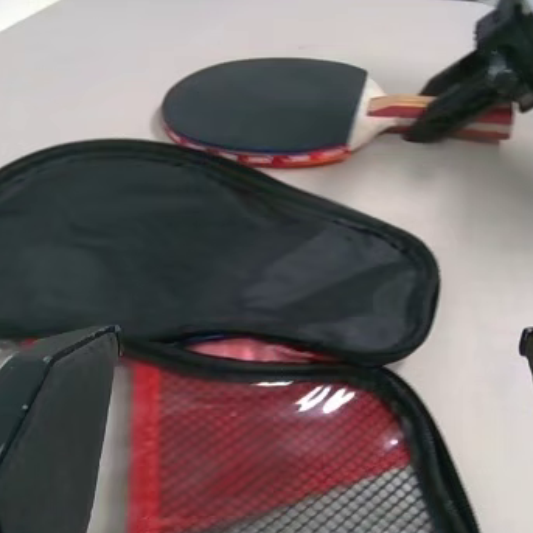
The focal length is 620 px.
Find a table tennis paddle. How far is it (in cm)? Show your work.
Location: (254, 112)
Edge pixels: (162, 112), (420, 112)
Size in the image = 420 - 162 = 258 px
True size ≈ 18.7 cm
Depth = focal length · true size / size in the image = 620 · 18.7 / 258 = 44.9 cm
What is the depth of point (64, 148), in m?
0.41
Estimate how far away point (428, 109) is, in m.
0.41
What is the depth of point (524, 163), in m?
0.40
